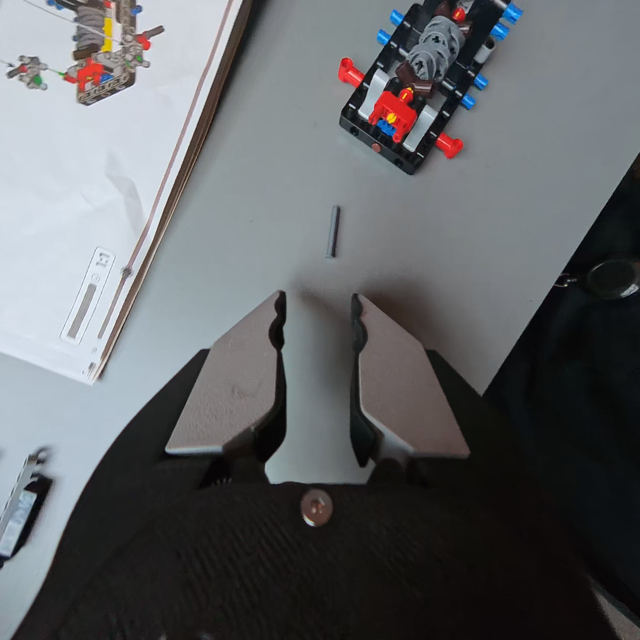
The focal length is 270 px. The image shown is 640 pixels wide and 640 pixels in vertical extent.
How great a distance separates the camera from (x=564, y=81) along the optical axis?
0.18 meters

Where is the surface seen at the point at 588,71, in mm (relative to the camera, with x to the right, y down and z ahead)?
(181, -167, 181)

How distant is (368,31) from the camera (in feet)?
0.55

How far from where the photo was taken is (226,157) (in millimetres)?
159

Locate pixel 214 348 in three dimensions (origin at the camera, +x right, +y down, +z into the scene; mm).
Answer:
(-37, 10, 94)

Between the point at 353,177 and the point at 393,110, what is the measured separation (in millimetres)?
38

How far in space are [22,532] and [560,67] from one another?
427mm

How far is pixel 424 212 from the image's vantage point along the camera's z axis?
171mm

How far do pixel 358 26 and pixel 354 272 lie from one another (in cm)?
15.2

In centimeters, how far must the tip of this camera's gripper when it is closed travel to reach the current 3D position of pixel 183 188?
10.1

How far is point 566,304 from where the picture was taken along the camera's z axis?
19.9cm

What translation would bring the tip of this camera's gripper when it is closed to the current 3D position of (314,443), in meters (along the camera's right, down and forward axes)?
(-0.003, 0.091, 0.012)

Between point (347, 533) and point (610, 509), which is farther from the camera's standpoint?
point (610, 509)

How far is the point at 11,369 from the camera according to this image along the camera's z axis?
0.484 feet

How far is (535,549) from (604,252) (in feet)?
0.78

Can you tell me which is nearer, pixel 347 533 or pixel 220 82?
pixel 347 533

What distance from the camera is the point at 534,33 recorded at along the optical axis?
177 mm

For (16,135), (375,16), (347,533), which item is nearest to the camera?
(347,533)

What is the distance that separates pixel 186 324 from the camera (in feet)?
0.52

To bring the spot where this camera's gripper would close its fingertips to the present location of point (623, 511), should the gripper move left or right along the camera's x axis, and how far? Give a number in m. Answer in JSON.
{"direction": "right", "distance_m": 0.196}

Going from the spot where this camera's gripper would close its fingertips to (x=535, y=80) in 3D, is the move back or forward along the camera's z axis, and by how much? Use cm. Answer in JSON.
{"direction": "forward", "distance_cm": 2.5}

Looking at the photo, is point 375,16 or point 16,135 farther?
point 375,16

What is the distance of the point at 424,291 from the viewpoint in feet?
0.56

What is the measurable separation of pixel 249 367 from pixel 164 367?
0.10m

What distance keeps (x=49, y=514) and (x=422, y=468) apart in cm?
20.9

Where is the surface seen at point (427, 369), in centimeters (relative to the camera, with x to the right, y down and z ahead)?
(3.4, 1.6, 8.5)

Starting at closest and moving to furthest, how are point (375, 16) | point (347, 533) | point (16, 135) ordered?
point (347, 533) < point (16, 135) < point (375, 16)
